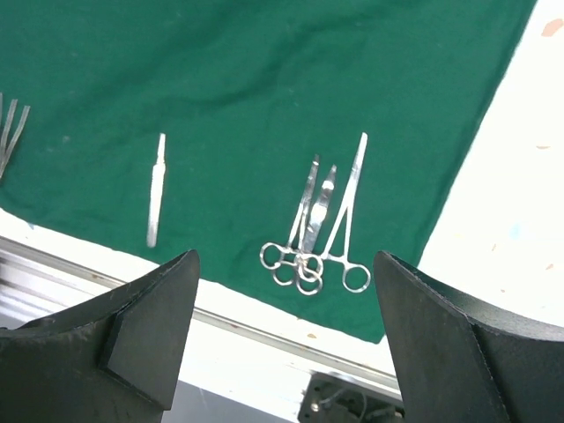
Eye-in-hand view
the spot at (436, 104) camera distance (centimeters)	30
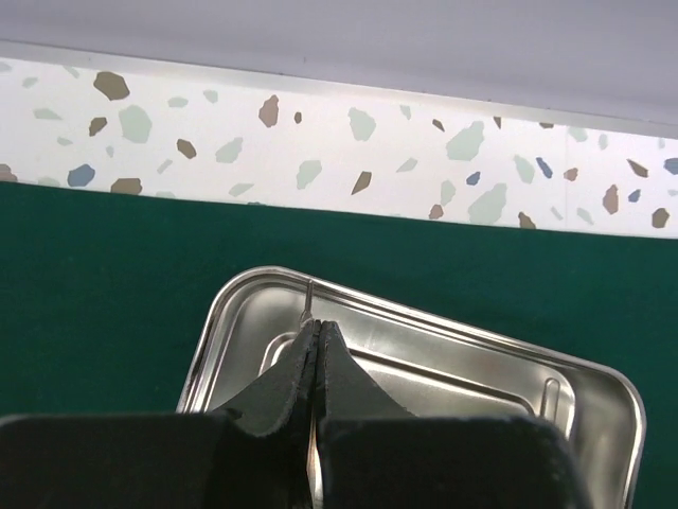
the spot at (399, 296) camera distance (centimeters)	26
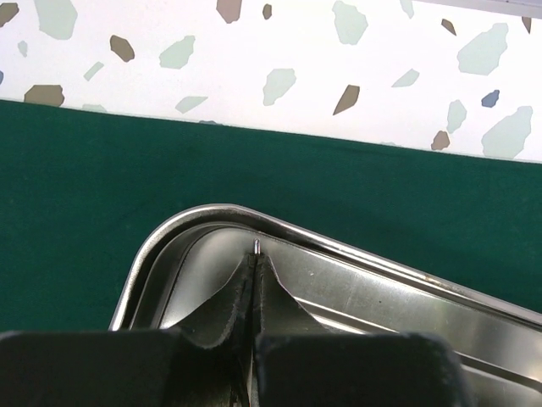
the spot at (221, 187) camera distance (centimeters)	15
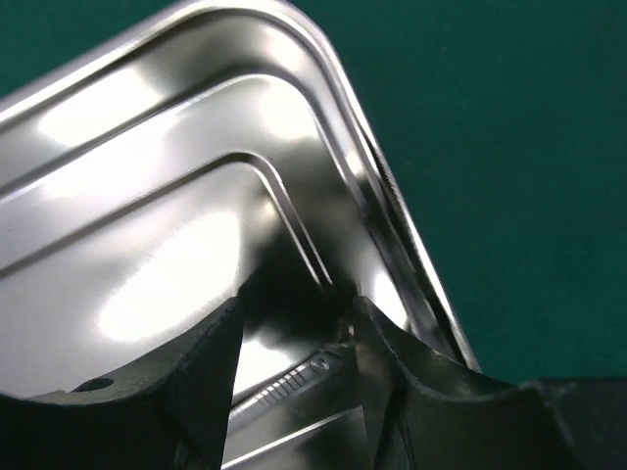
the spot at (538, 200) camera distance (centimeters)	15
